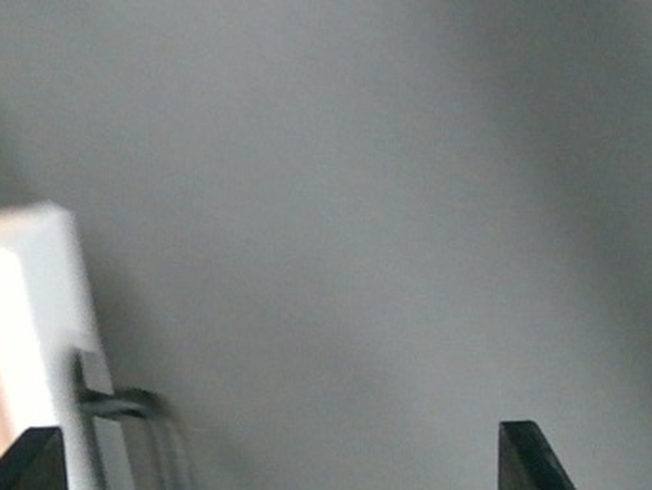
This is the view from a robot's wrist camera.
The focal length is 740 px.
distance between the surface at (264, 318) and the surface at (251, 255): 4.0 centimetres.
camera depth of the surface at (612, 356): 46.8 centimetres.
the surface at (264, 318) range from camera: 45.1 centimetres.
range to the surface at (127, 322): 44.7 centimetres.
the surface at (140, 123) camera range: 41.9 centimetres.
